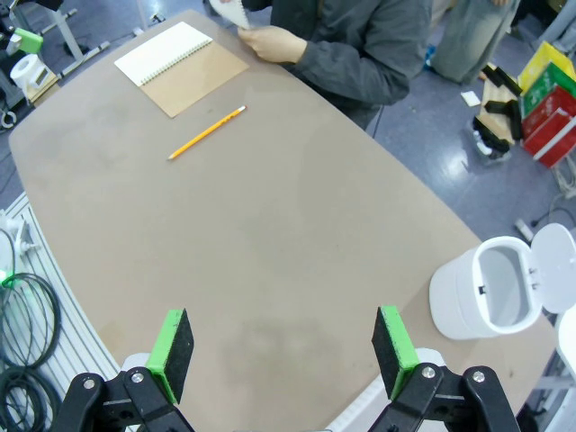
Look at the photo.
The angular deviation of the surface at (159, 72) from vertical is 88 deg.
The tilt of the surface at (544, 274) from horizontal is 77 deg.
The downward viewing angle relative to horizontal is 68 deg.
